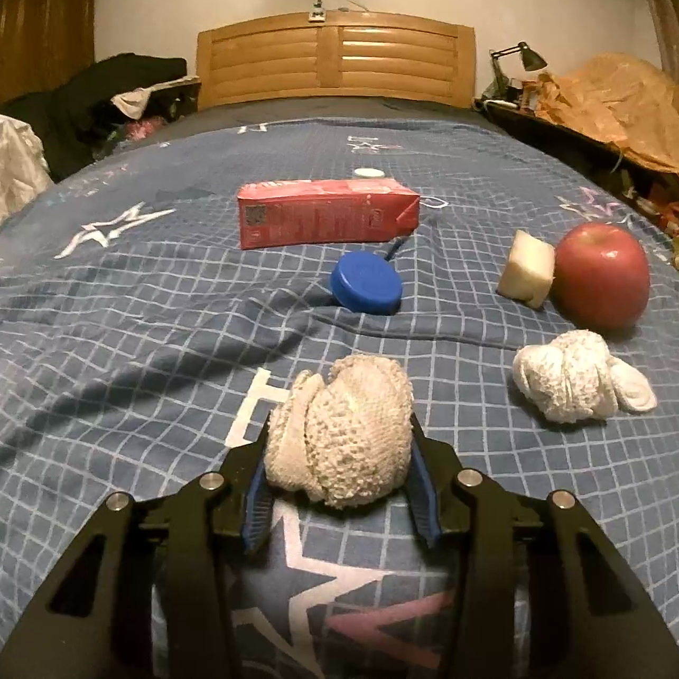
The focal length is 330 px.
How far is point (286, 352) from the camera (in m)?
0.151
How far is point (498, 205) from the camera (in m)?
0.304
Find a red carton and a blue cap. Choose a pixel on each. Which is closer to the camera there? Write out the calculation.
Red carton: pixel (328, 214), depth ≈ 21.2 cm
Blue cap: pixel (368, 283), depth ≈ 17.0 cm
Depths: 17.0 < 21.2
Closer to the camera: blue cap
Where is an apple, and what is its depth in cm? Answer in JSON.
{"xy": [602, 278], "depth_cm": 14.6}
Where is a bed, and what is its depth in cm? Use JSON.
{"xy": [127, 320], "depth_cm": 16.1}
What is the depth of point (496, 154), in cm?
49.6
